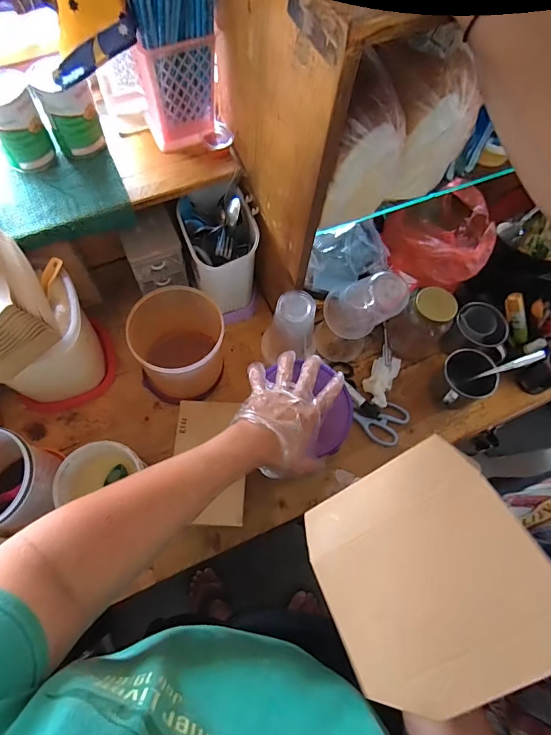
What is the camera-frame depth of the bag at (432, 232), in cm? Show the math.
Edges: (388, 263), (496, 226)
Physical size across the line of sight ≈ 20.2 cm
Size in the image = √((496 − 388)² + (263 − 226)²) = 114 px
Focal length ≈ 410 px
Depth = focal length × physical size / size in the image = 410 × 20.2 / 114 = 72.6 cm
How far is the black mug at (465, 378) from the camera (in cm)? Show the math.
Edges: (443, 377), (500, 377)
Physical size across the line of sight ≈ 9.6 cm
Size in the image = 500 − 443 = 57 px
Depth = focal length × physical size / size in the image = 410 × 9.6 / 57 = 69.1 cm
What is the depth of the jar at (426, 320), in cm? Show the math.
Edges: (453, 295), (393, 355)
Physical size across the line of sight ≈ 14.3 cm
Size in the image = √((453 − 393)² + (355 − 295)²) = 85 px
Depth = focal length × physical size / size in the image = 410 × 14.3 / 85 = 69.0 cm
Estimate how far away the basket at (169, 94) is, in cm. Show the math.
Edges: (174, 44), (174, 151)
Physical size across the line of sight ≈ 15.4 cm
Size in the image = 151 − 44 = 107 px
Depth = focal length × physical size / size in the image = 410 × 15.4 / 107 = 59.0 cm
